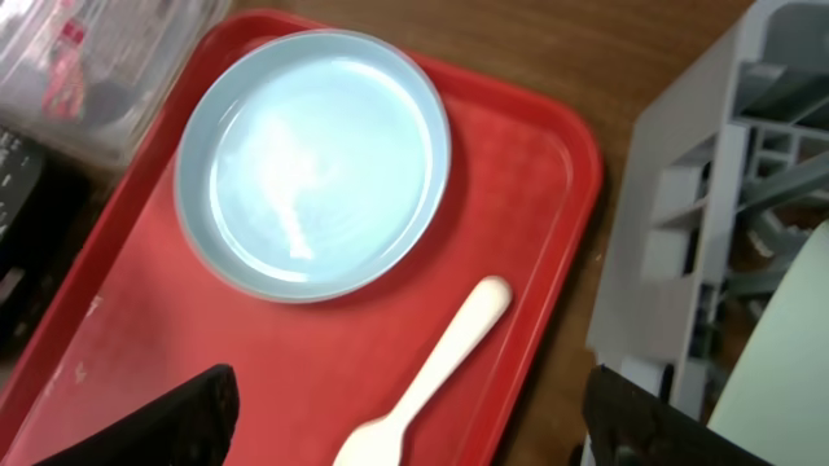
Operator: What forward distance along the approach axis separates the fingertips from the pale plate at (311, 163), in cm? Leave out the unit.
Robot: 21.1
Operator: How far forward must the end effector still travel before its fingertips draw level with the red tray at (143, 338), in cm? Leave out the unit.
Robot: 15.5
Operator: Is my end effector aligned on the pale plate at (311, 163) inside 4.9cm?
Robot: No
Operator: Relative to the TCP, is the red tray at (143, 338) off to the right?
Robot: No
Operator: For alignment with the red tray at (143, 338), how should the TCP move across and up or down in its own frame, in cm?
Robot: left: 18.3, down: 11.3
